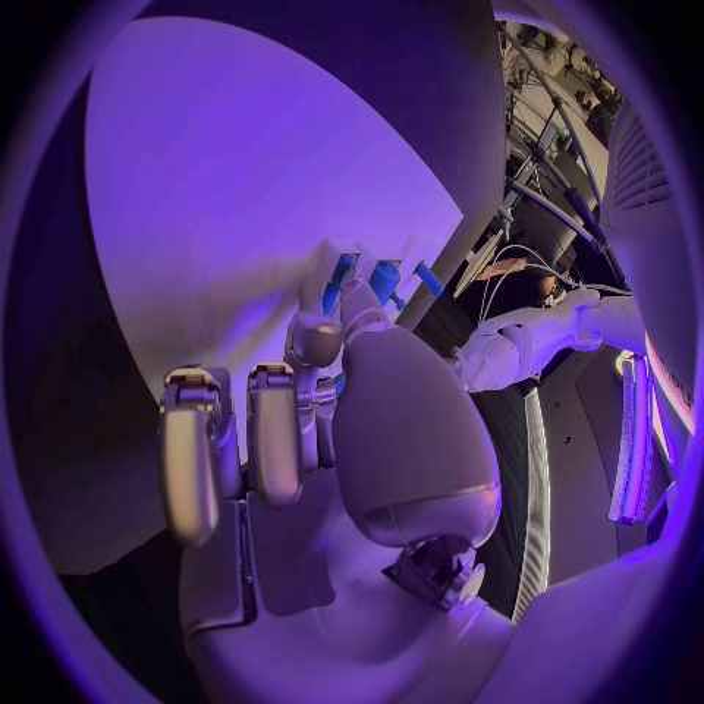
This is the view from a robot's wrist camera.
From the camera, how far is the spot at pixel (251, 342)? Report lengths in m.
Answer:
0.122
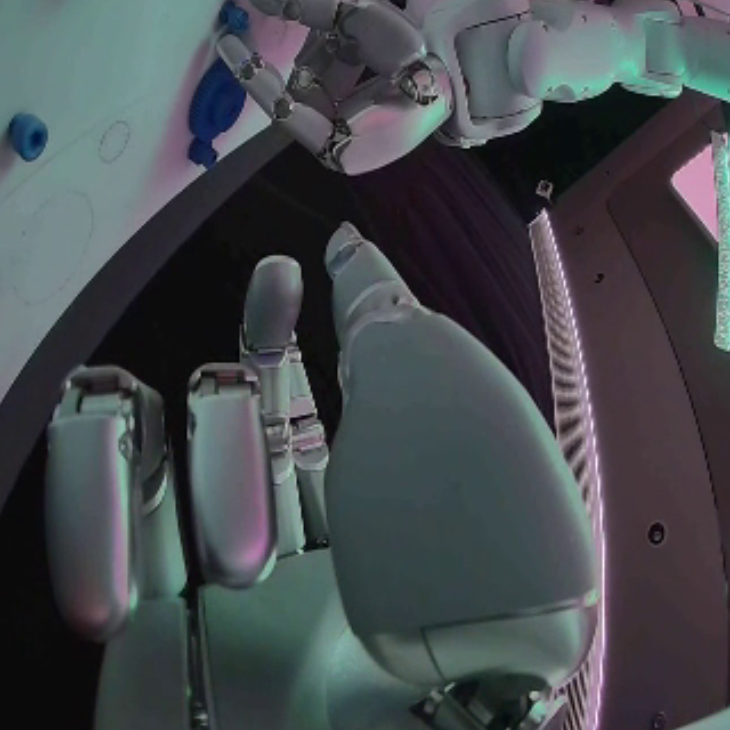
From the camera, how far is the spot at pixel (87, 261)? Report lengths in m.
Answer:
0.161
